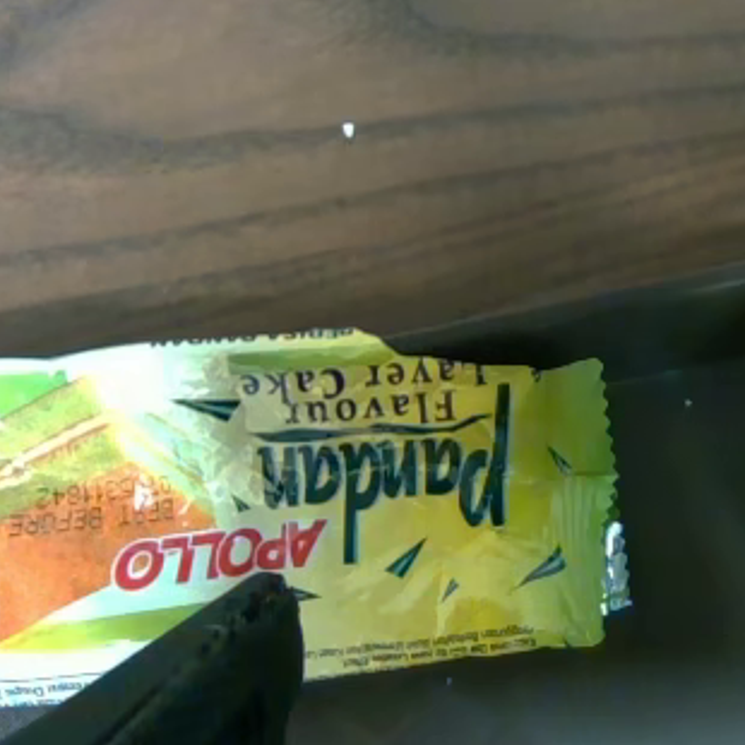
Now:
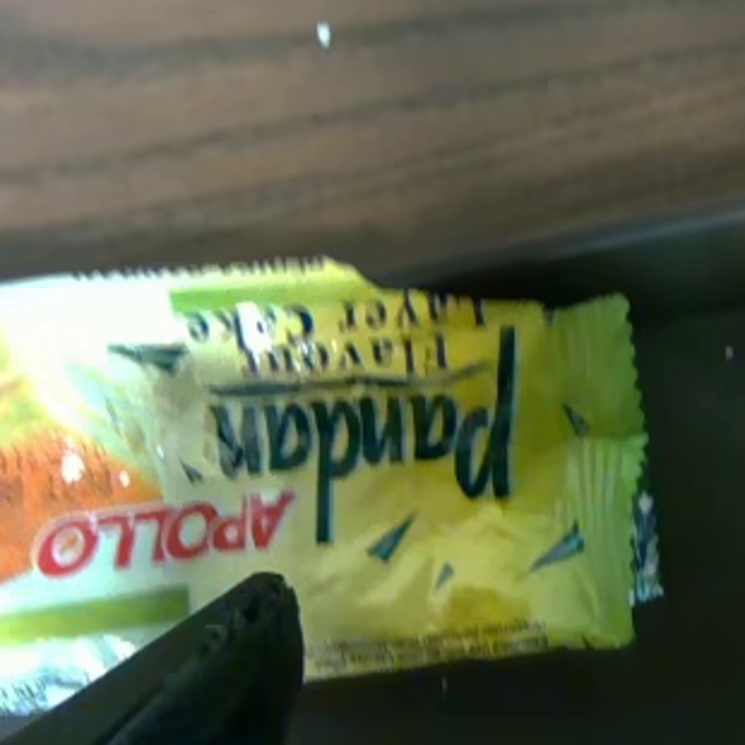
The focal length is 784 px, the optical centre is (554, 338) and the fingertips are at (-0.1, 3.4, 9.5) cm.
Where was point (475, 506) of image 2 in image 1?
[476, 531]
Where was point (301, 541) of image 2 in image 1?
[331, 561]
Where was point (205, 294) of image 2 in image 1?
[256, 357]
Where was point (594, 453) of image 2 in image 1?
[574, 488]
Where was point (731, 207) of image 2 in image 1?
[693, 284]
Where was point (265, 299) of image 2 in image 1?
[305, 361]
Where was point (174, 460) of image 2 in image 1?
[226, 493]
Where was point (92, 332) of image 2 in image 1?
[162, 388]
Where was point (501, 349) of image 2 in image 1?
[498, 402]
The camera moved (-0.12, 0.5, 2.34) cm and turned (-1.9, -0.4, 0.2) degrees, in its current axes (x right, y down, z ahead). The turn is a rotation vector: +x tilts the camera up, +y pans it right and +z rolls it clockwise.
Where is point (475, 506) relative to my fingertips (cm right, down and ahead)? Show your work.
In image 1: (476, 531)
Lens distortion: small
Corrected for the turn = (476, 531) rotated by (1.9, 0.4, -0.2) degrees = (483, 504)
Parallax in x = 483 - 475 = 8 px, too small to triangulate
Estimated depth ≈ 11.0 cm
Right of the camera = (x - centre x) × depth / focal length = (475 - 554) × 11.0 / 784 = -1.1 cm
Down from the camera = (y - centre y) × depth / focal length = (506 - 338) × 11.0 / 784 = 2.4 cm
Offset = (right, down, depth) - fingertips = (-1.1, 2.4, 11.0) - (-0.1, 3.4, 9.5) = (-1.0, -1.0, 1.5) cm
Would closing now pinch that exact spot? no
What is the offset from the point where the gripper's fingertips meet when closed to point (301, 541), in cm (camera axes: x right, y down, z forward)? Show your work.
In image 1: (331, 561)
Lens distortion: small
Corrected for the turn = (331, 561) rotated by (1.9, 0.4, -0.2) degrees = (340, 534)
Parallax in x = 340 - 301 = 39 px
Pixels from centre = 340 - 554 = -214 px
Depth = (focal length × move right - pixels from centre × move ahead) / parallax = (784 × (-0.12) - (-214) × 2.34) / 39 = (-94.08 - (-500.76)) / 39 = 406.68 / 39 = 10.4 cm
Right of the camera = (x - centre x) × depth / focal length = (301 - 554) × 10.4 / 784 = -3.4 cm
Down from the camera = (y - centre y) × depth / focal length = (541 - 338) × 10.4 / 784 = 2.7 cm
Offset = (right, down, depth) - fingertips = (-3.4, 2.7, 10.4) - (-0.1, 3.4, 9.5) = (-3.3, -0.7, 0.9) cm
Would closing now pinch that exact spot? maybe
